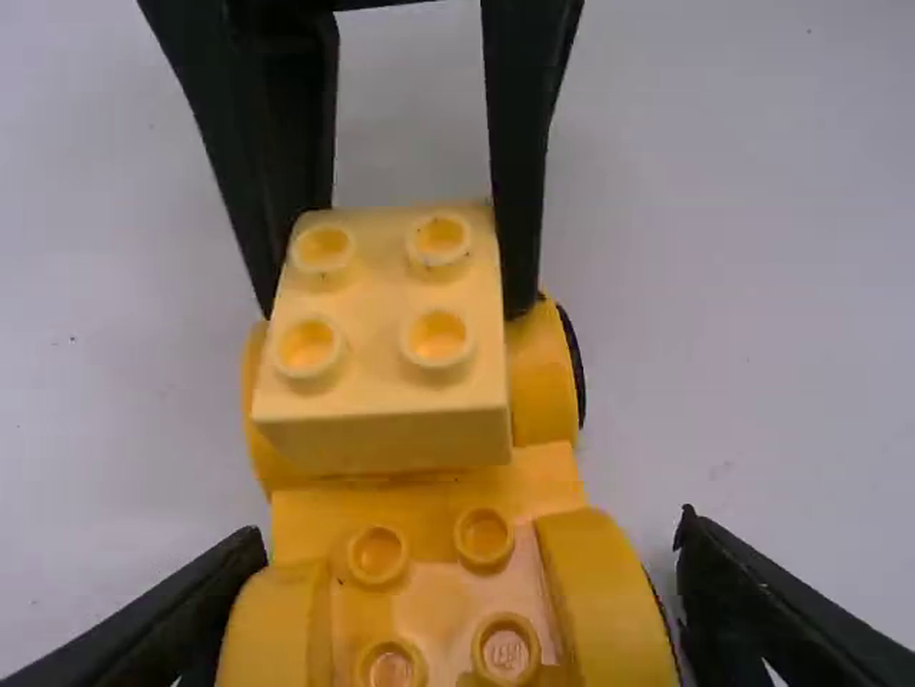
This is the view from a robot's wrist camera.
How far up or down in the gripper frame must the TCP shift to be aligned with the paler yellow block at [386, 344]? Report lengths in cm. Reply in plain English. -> 4.1 cm up in the tool frame.
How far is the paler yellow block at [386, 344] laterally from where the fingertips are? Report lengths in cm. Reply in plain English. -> Looks like 1.1 cm left.
